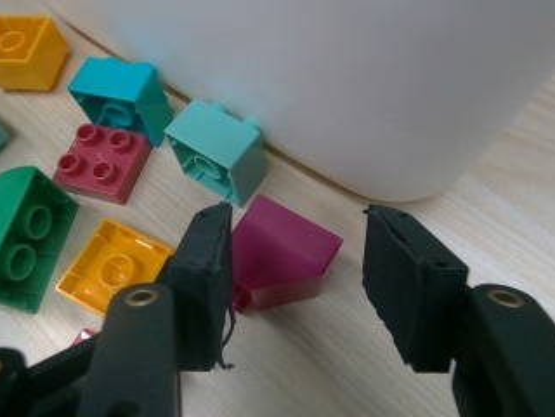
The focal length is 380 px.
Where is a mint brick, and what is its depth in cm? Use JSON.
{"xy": [215, 160], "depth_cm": 13.3}
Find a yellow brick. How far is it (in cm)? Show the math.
Location: (111, 264)
Edge pixels: (87, 307), (139, 233)
Apparent span = √((139 - 87)² + (307 - 233)²) = 90 px
Real span ≈ 3.1 cm
Distance from the camera = focal length × real span / apparent span = 380 × 3.1 / 90 = 13.1 cm
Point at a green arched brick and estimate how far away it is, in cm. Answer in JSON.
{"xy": [4, 238], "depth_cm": 12.4}
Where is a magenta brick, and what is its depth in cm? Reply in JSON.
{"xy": [281, 252], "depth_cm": 9.7}
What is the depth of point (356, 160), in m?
0.126
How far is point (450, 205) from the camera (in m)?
0.153
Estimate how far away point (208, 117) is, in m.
0.141
